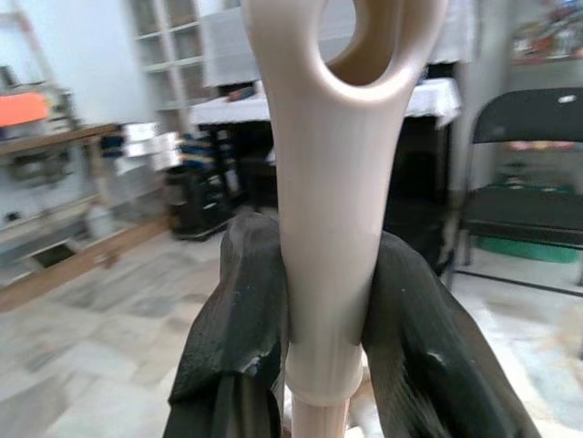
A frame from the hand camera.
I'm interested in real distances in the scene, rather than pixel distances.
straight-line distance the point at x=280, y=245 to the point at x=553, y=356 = 1292 millimeters
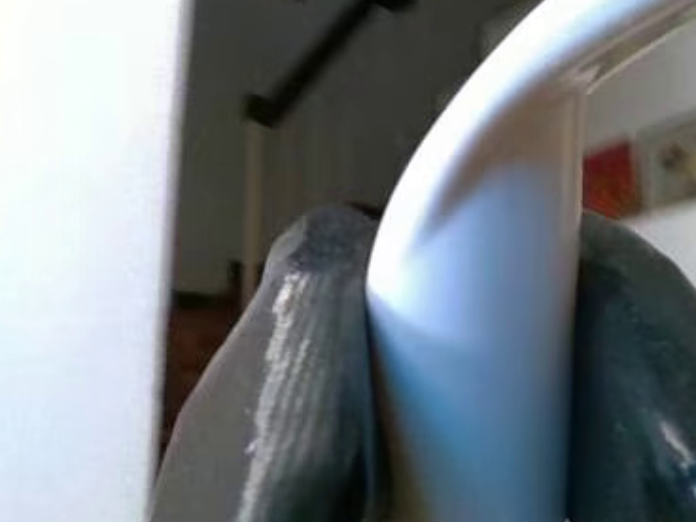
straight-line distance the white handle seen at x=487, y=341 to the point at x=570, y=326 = 9 millimeters
